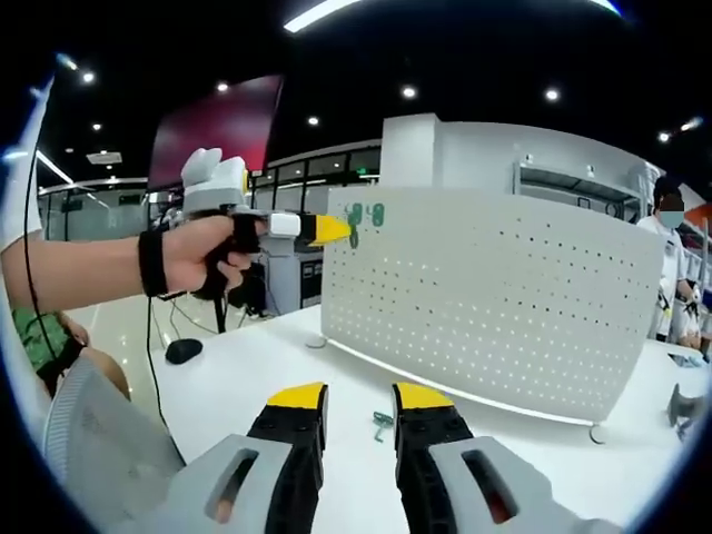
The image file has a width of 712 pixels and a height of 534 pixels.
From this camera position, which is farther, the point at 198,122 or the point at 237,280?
the point at 198,122

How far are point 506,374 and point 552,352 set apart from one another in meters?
0.093

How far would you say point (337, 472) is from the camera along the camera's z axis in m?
0.219

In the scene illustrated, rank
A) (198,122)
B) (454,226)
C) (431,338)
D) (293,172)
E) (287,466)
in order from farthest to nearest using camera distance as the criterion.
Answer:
(293,172) > (198,122) > (431,338) > (454,226) > (287,466)

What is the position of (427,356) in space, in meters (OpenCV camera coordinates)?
(0.130, 0.157, 0.420)

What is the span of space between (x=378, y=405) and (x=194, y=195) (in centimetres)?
40.3

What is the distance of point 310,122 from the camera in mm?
3018

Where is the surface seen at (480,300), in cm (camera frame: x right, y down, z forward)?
(19.9, 4.3, 35.2)

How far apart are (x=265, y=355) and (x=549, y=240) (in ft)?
1.923

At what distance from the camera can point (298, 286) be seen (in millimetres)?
2370

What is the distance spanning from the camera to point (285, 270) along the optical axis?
244.6cm

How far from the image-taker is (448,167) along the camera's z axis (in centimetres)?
253.1

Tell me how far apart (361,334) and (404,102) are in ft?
10.738

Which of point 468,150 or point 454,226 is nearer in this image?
point 454,226

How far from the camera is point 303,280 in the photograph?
7.897ft

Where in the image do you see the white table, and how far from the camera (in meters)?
[223, 377], 0.368 meters

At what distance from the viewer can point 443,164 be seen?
2.561 metres

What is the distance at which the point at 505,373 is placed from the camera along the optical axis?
1.083 feet
